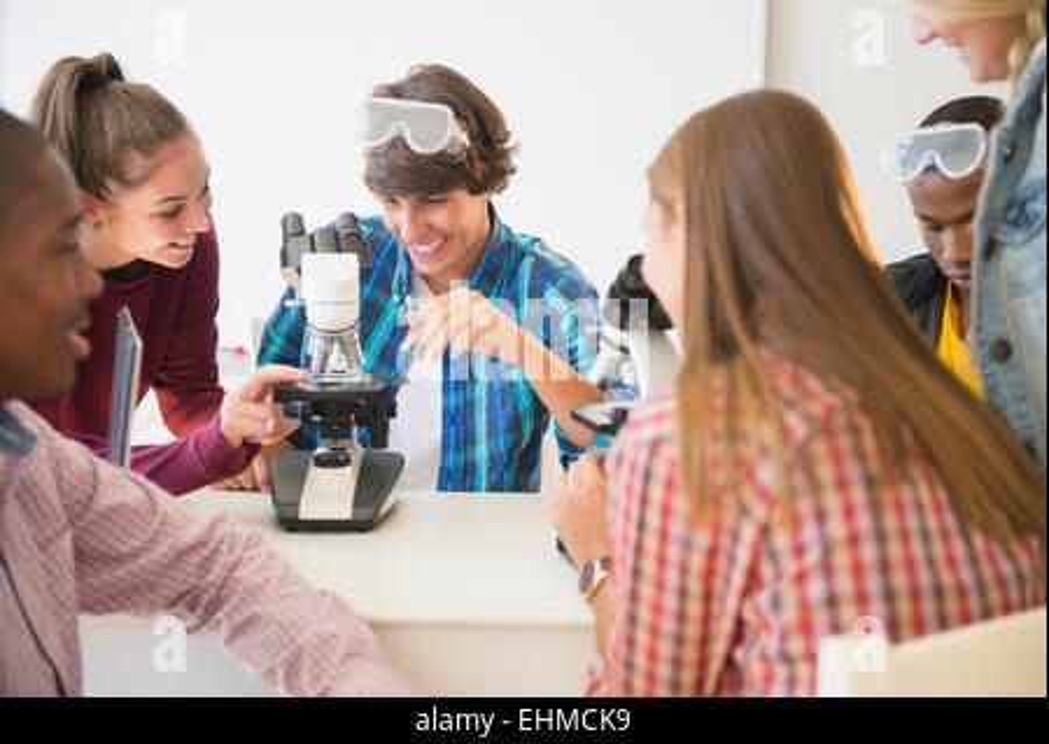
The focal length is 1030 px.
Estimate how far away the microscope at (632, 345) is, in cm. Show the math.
Edges: (641, 256), (592, 430)
Physical size ≈ 25.1 cm
Size in pixels = sqrt((641 - 592)^2 + (430 - 256)^2) = 181 px
Depth = focal length * physical size / size in pixels = 1030 * 25.1 / 181 = 142.8 cm
